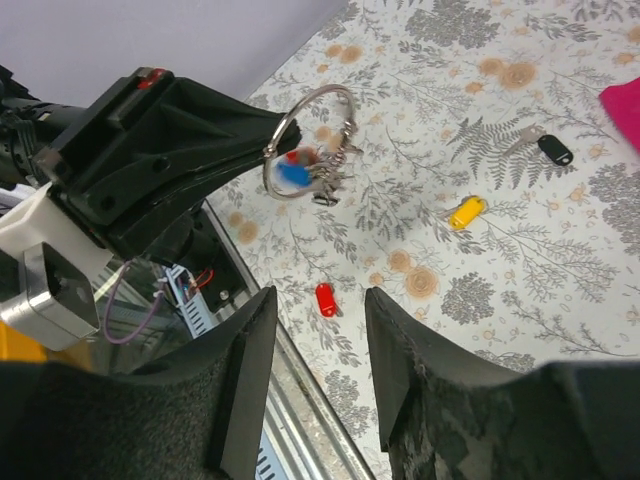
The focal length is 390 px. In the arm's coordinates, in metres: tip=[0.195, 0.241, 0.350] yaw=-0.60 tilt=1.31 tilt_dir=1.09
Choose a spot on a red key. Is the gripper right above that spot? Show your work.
Red key: at (327, 304)
Spot straight below the gripper: (455, 373)
Error right in the picture ≈ -0.150 m
Error up in the picture ≈ 0.094 m
Picture right, in the arm's axes = (cos(yaw), sin(yaw)) = (cos(-0.60), sin(-0.60)) = (0.825, -0.565)
Picture up, in the arm's axes = (-sin(yaw), cos(yaw)) = (0.565, 0.825)
Move = error right × picture right + error up × picture up = -0.150 × (0.825, -0.565) + 0.094 × (0.565, 0.825) = (-0.071, 0.162) m
Goal = tip + move = (0.195, 0.241) + (-0.071, 0.162) = (0.124, 0.403) m
Distance to move = √((-0.071)² + 0.162²) = 0.177 m
Lined up (within 0.02 m)? 0.177 ≥ 0.02, so no
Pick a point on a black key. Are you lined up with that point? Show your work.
Black key: at (554, 149)
Spot straight below the gripper: (455, 373)
Error right in the picture ≈ 0.150 m
Error up in the picture ≈ 0.249 m
Picture right, in the arm's axes = (cos(yaw), sin(yaw)) = (cos(-0.60), sin(-0.60)) = (0.825, -0.565)
Picture up, in the arm's axes = (-sin(yaw), cos(yaw)) = (0.565, 0.825)
Move = error right × picture right + error up × picture up = 0.150 × (0.825, -0.565) + 0.249 × (0.565, 0.825) = (0.264, 0.121) m
Goal = tip + move = (0.195, 0.241) + (0.264, 0.121) = (0.459, 0.362) m
Distance to move = √(0.264² + 0.121²) = 0.290 m
Lined up (within 0.02 m)? 0.290 ≥ 0.02, so no
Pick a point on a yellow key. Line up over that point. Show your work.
Yellow key: at (474, 205)
Spot straight below the gripper: (455, 373)
Error right in the picture ≈ 0.050 m
Error up in the picture ≈ 0.196 m
Picture right, in the arm's axes = (cos(yaw), sin(yaw)) = (cos(-0.60), sin(-0.60)) = (0.825, -0.565)
Picture up, in the arm's axes = (-sin(yaw), cos(yaw)) = (0.565, 0.825)
Move = error right × picture right + error up × picture up = 0.050 × (0.825, -0.565) + 0.196 × (0.565, 0.825) = (0.152, 0.133) m
Goal = tip + move = (0.195, 0.241) + (0.152, 0.133) = (0.347, 0.374) m
Distance to move = √(0.152² + 0.133²) = 0.202 m
Lined up to begin with (within 0.02 m)? 0.202 ≥ 0.02, so no
